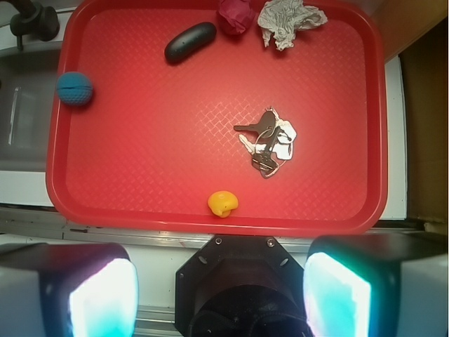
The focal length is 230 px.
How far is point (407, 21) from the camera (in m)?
0.233
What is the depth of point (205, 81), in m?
0.291
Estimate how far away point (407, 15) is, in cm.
23.0
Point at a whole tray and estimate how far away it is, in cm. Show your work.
Position in the image: (210, 141)
Opposite edges: (52, 119), (386, 119)
Span in pixels = 386 - 52 = 334 px
Actual span ~ 41.5 cm
Distance = focal length * actual span / span in pixels = 230 * 41.5 / 334 = 28.6 cm
